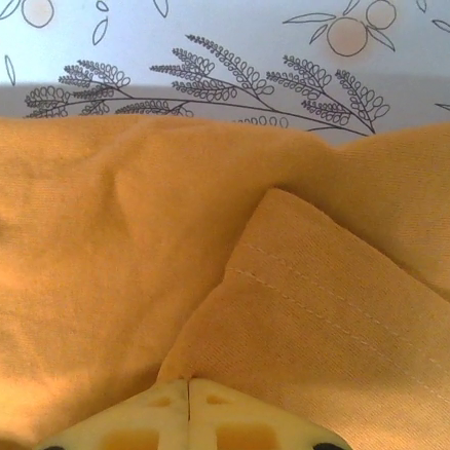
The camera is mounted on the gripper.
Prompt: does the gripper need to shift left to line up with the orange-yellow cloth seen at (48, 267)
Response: yep

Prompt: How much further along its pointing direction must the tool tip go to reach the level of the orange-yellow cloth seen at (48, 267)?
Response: 2.6 cm

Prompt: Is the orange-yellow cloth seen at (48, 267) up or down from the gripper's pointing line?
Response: up

